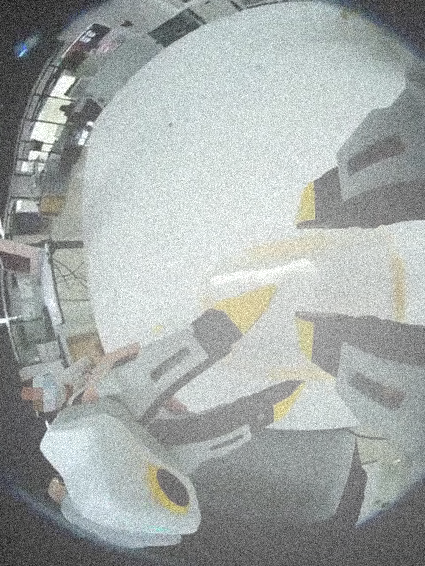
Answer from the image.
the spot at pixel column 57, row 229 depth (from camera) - 139 inches
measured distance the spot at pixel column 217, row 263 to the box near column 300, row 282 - 4 inches
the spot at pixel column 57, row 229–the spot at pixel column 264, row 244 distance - 217 inches
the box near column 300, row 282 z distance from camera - 8 inches
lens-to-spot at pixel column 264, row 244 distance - 9 inches
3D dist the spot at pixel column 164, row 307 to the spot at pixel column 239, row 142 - 12 inches
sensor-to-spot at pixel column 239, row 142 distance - 8 inches
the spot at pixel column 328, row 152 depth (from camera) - 6 inches
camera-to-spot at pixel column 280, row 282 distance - 8 inches
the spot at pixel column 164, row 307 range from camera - 13 inches
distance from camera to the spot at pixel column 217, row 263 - 10 inches
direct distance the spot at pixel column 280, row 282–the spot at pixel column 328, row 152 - 7 inches
